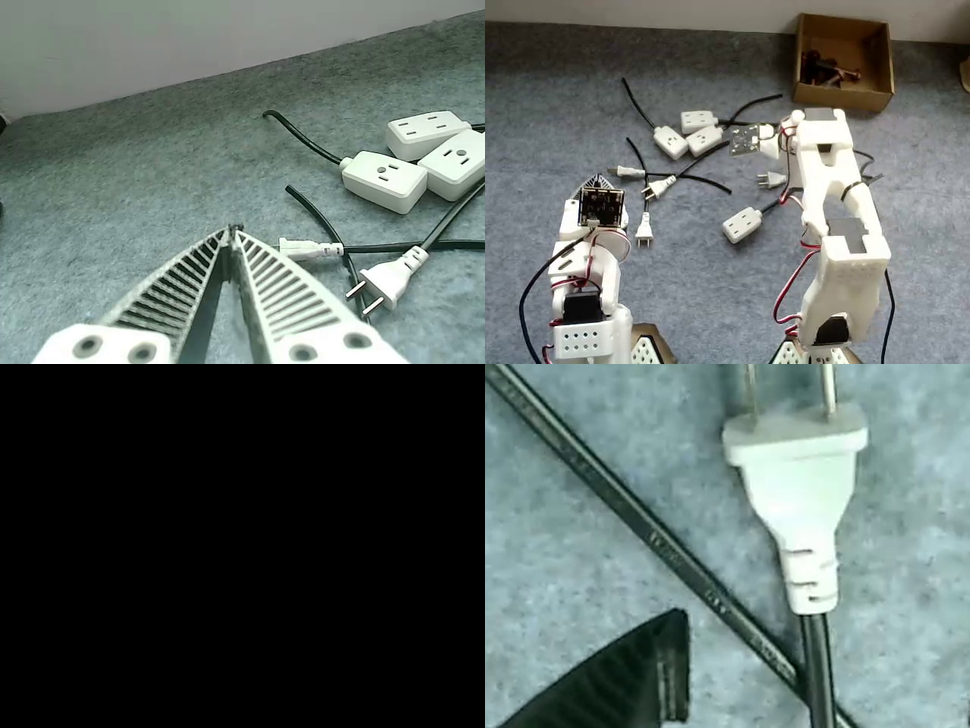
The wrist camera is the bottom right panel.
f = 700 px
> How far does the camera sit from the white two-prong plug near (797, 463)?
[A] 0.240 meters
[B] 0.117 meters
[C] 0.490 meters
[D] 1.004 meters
[B] 0.117 meters
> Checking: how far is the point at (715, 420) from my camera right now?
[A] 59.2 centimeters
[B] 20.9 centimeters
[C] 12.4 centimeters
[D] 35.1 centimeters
[C] 12.4 centimeters
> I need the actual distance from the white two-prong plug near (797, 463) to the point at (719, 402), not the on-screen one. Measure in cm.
1.8 centimeters.
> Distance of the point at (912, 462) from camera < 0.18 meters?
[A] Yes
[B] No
[A] Yes
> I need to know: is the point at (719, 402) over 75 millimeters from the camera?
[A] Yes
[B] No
[A] Yes
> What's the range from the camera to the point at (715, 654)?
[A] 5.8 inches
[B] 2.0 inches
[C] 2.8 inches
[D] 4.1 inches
[A] 5.8 inches
